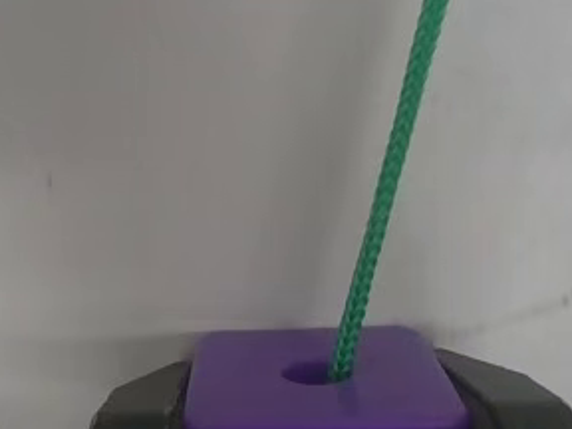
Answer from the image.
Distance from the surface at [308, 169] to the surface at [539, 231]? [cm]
Looks like 2.9 cm.
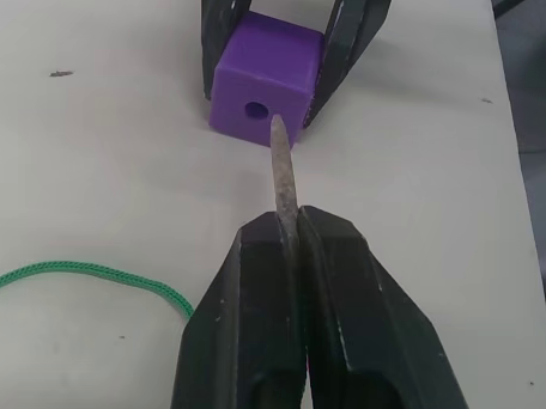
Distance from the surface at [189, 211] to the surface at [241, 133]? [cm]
Looks like 3.4 cm.
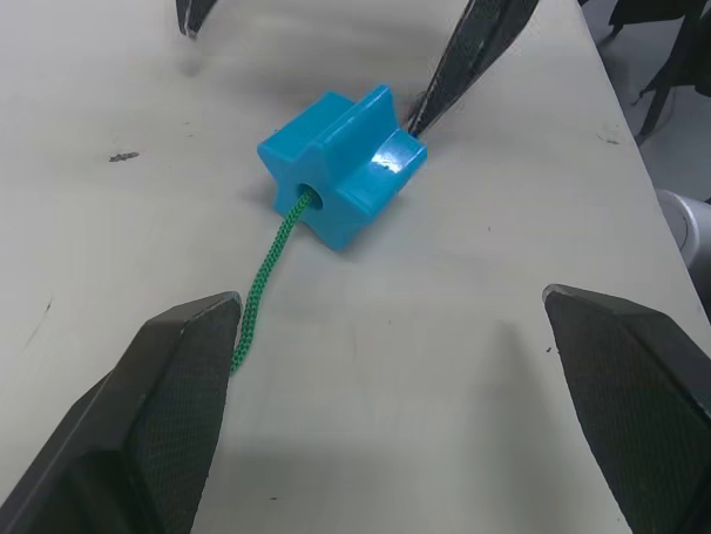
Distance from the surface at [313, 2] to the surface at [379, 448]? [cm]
Looks like 15.0 cm.
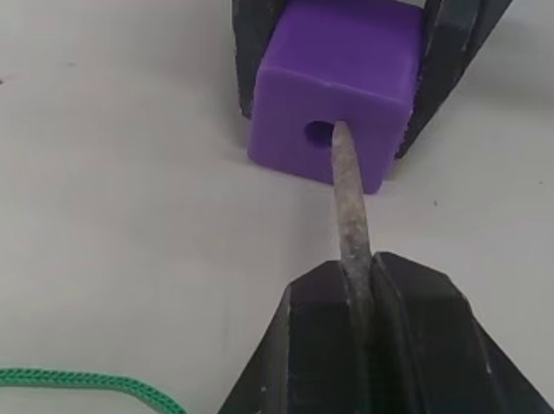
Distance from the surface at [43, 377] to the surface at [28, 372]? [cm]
Looks like 0.3 cm.
